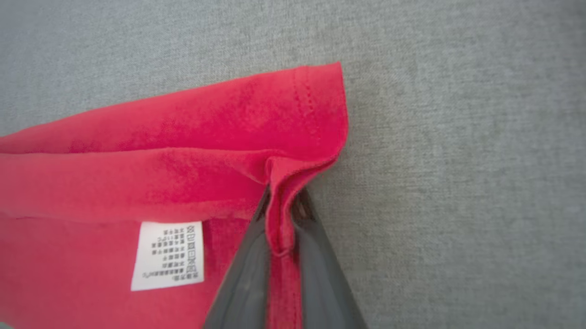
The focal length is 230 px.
Is it more than 6 cm from the camera to the surface at [77, 244]? Answer yes or no. yes
Could you estimate how far the surface at [396, 131] is from the camera? Answer in a sentence. The camera is 8.6 cm from the surface at [396, 131].
Distance from the surface at [163, 162] to the surface at [412, 90]? Tell me briefly. 10.6 cm
Please report the distance between the lens and the surface at [412, 90]. Tell me briefly. Looks like 8.6 cm.
